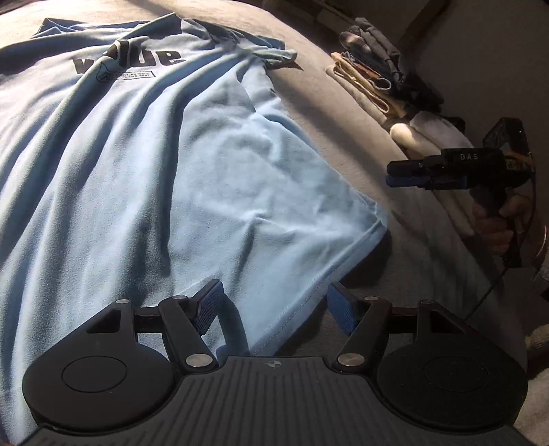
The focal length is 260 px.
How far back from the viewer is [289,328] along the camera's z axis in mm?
171

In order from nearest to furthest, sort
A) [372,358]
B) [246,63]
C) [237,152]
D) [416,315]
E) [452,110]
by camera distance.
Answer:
[372,358]
[416,315]
[237,152]
[246,63]
[452,110]

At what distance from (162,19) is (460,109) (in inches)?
64.11

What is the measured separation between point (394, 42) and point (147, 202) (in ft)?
6.05

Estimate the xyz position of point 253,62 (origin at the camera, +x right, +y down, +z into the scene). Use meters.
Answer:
(-0.038, -0.263, 0.353)

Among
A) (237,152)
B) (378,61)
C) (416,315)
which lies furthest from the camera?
(378,61)

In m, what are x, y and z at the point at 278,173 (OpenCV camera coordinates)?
(0.002, -0.051, 0.244)

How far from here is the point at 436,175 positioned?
23.8cm

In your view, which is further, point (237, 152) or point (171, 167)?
point (237, 152)

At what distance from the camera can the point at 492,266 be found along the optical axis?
46.9 cm

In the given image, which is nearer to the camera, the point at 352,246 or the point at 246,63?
the point at 352,246

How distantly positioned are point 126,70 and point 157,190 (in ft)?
0.58

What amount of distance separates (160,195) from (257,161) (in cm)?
10.3

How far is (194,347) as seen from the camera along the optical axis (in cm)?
6.9

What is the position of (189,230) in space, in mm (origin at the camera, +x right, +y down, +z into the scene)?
(-59, 2, 169)

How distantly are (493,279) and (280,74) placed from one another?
2.117 ft

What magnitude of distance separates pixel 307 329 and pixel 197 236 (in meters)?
0.10

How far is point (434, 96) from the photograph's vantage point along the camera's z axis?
0.47 m

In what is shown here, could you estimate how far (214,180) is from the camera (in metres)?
0.20

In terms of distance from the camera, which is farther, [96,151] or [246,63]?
[246,63]

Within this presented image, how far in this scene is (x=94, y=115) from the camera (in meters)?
0.16

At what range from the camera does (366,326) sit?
0.261ft

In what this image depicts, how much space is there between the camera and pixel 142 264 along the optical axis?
5.45 inches
